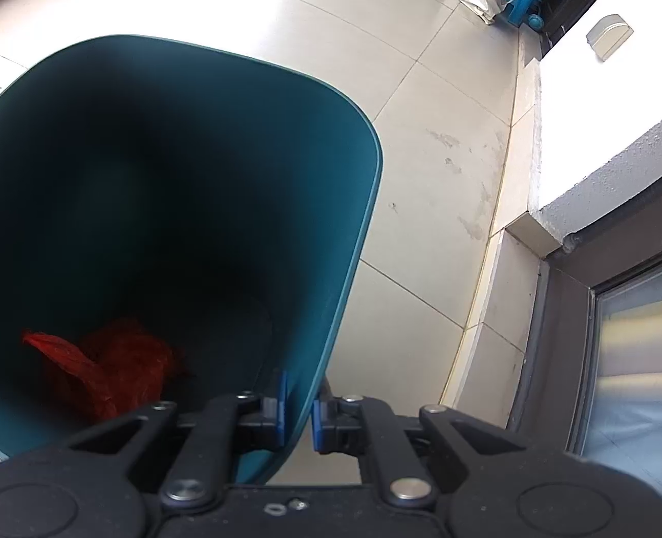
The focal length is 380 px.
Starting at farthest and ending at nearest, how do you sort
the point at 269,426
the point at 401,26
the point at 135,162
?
the point at 401,26 → the point at 135,162 → the point at 269,426

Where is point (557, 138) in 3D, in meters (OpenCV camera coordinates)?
(0.396, -0.231, 0.548)

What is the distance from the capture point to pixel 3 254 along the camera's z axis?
178 millimetres

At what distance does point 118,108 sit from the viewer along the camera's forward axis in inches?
8.09

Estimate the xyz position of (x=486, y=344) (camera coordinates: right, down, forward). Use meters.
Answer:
(0.198, 0.093, 0.444)

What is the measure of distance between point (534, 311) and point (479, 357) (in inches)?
5.11

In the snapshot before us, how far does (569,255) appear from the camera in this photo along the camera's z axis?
1.539 feet

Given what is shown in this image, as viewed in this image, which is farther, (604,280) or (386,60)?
(386,60)

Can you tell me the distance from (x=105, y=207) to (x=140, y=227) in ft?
0.130

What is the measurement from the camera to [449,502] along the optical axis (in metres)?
0.051

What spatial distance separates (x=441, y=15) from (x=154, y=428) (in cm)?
126.0

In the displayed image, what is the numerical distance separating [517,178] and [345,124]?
20.65 inches

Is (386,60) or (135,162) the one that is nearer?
(135,162)

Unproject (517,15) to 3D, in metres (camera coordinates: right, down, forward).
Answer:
(0.746, -1.004, 1.107)

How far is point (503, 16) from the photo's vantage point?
1137 mm

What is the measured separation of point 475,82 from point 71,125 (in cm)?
87.0

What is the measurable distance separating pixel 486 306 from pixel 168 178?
0.402 m

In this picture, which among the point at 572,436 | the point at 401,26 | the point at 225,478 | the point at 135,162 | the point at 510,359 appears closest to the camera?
the point at 225,478

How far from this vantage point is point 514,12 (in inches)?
43.20

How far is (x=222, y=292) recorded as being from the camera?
361 mm

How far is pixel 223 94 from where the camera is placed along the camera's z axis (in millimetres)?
192

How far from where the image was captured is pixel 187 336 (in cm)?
33.7

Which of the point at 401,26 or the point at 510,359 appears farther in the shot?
the point at 401,26
